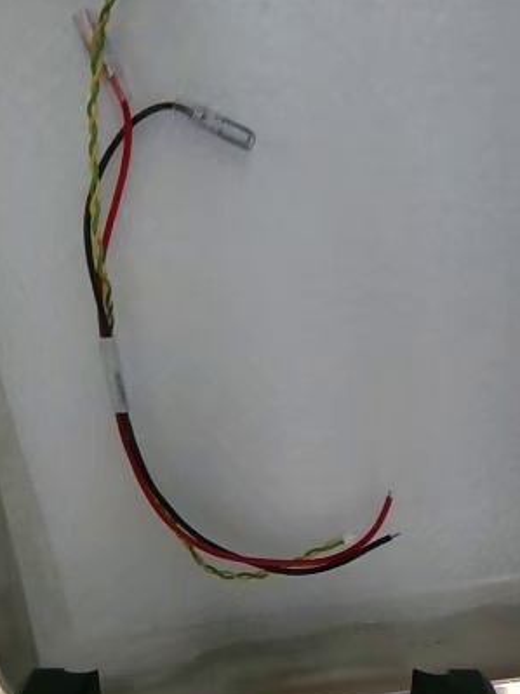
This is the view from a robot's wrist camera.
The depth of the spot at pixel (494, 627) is 21.5cm.
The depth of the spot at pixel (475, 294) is 19.1cm.
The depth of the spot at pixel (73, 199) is 18.8cm.
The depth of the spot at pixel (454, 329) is 19.4cm.
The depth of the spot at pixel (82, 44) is 17.6cm.
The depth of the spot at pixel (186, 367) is 20.0cm.
